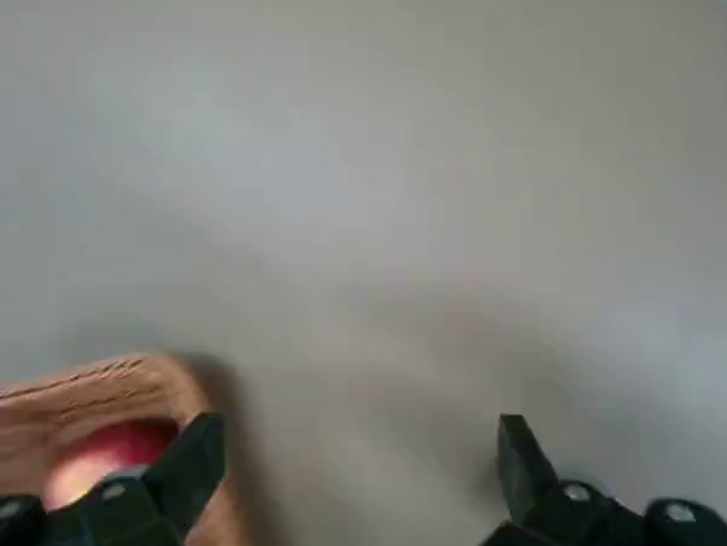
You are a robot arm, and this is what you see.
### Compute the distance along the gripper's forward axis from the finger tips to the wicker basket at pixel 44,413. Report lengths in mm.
213 millimetres

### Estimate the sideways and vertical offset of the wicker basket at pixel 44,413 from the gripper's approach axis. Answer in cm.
Left: 28.1 centimetres / down: 9.7 centimetres

